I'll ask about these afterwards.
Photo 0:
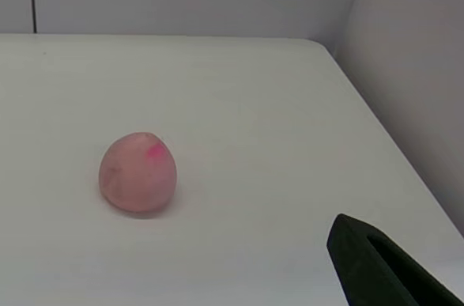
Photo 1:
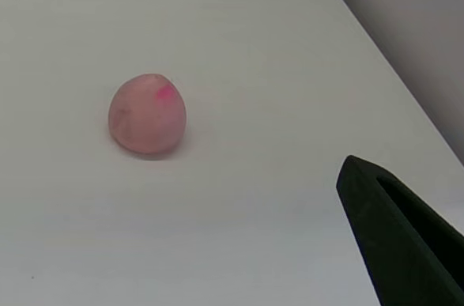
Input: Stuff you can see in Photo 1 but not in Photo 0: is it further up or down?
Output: Down
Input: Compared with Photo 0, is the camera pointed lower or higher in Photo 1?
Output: Lower
